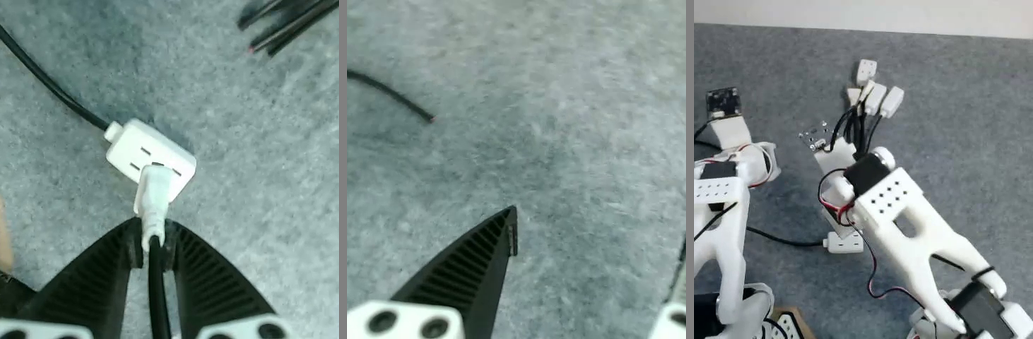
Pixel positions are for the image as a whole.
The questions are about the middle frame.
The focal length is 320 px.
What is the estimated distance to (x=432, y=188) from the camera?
17.9 centimetres

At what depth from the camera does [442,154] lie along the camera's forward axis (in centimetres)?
18.1

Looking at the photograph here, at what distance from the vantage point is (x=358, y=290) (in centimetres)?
17.3

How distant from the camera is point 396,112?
18.4 cm

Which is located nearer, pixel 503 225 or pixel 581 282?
pixel 503 225

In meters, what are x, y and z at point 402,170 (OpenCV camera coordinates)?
(-0.063, 0.000, 0.181)

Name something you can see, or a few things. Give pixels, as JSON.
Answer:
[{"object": "loose black cable", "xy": [385, 89]}]

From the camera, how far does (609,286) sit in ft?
0.561

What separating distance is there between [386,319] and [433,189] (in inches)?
4.24

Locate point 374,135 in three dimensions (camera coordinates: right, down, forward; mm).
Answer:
(-79, -19, 183)

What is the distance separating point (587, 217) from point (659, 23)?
0.125 m

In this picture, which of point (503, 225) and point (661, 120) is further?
point (661, 120)

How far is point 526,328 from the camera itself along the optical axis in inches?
6.67

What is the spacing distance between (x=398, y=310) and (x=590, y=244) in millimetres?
120

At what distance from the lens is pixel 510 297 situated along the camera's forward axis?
171mm

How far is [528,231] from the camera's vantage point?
175 mm

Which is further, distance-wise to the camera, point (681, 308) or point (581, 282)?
point (581, 282)

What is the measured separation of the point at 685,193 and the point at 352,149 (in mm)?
188
